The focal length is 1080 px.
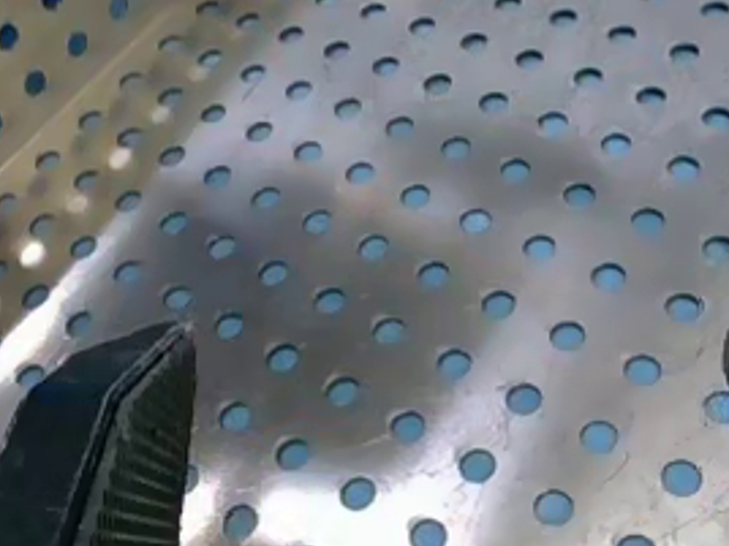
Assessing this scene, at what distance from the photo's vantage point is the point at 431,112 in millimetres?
243

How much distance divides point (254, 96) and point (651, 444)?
5.01 inches

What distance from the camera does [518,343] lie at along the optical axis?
0.202 meters

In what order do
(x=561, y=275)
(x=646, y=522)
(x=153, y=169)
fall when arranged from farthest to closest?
(x=153, y=169) → (x=561, y=275) → (x=646, y=522)

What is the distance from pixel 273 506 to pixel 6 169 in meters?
0.119

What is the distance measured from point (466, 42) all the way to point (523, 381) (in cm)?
9.6

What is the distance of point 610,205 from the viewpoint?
0.217 m

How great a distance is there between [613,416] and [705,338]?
23mm

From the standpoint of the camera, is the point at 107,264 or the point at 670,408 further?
the point at 107,264

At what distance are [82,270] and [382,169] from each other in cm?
6.9

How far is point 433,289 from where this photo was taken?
0.213m

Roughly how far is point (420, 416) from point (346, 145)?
0.072 metres

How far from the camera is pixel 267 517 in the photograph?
190 millimetres

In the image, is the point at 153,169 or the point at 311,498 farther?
the point at 153,169

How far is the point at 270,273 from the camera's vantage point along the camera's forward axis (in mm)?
226

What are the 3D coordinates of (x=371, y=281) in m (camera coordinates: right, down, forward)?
(0.002, 0.002, 0.218)

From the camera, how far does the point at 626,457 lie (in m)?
0.184

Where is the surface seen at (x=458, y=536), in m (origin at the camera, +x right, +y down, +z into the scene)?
(0.016, 0.044, 0.182)

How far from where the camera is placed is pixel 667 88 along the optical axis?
23.2 centimetres

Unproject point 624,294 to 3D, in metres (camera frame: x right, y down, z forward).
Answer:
(0.049, 0.004, 0.204)

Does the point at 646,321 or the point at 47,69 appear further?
the point at 47,69

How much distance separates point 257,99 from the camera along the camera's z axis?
0.257 meters

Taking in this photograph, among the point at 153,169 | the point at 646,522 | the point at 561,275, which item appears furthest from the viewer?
the point at 153,169
